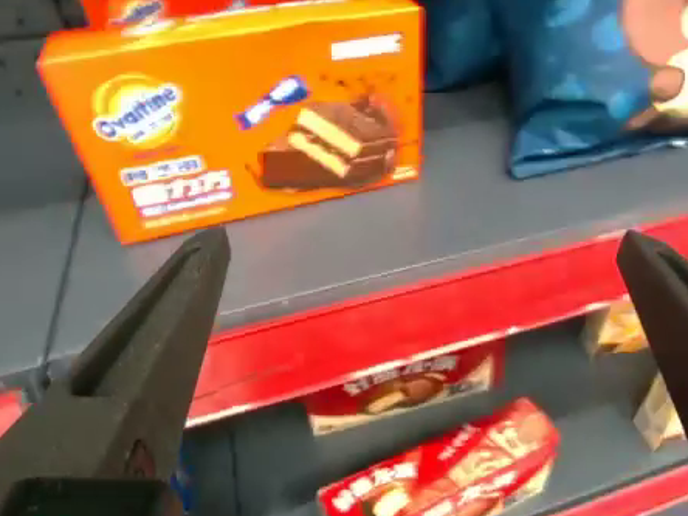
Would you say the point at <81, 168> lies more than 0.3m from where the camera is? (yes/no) Yes.
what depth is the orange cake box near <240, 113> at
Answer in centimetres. ~26.4cm.
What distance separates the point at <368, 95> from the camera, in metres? ~0.280m.
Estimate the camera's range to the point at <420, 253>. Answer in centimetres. ~26.8cm.
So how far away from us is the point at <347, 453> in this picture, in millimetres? ~610mm.
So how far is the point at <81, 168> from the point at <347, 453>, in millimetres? ~427mm.
